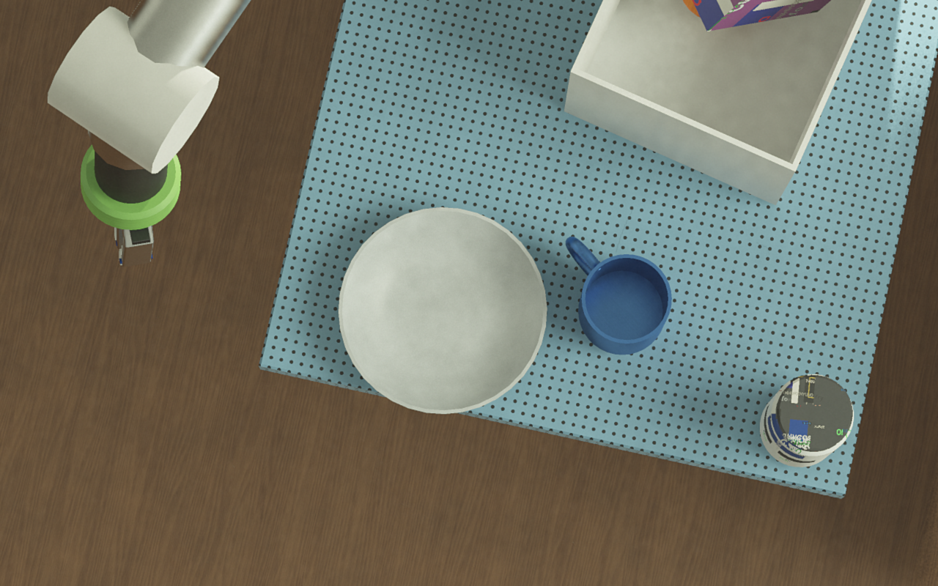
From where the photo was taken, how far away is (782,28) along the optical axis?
2.928 metres

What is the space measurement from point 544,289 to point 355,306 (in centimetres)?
16.4

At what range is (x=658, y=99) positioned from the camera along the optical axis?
291.9cm

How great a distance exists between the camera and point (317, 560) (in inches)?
144.85

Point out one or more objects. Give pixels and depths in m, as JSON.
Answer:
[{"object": "jar", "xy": [806, 420], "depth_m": 2.751}, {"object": "bowl", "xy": [442, 310], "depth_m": 2.892}]

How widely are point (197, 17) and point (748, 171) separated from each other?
67.6 centimetres

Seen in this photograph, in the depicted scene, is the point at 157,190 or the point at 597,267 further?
the point at 597,267

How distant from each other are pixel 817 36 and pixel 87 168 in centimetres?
75.2

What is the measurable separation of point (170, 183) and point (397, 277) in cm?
45.7

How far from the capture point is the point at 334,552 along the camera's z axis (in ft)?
12.075

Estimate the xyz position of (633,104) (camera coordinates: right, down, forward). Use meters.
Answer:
(0.135, -0.155, 2.767)

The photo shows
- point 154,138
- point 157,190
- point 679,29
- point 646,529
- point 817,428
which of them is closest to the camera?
point 154,138

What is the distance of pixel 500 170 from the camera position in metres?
2.913

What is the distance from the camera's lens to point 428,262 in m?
2.898

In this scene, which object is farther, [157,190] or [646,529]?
[646,529]

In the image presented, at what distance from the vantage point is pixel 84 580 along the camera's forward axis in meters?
3.675

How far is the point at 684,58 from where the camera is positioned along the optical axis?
2.924 m

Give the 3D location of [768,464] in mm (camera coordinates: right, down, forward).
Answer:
(255, 146, 2879)
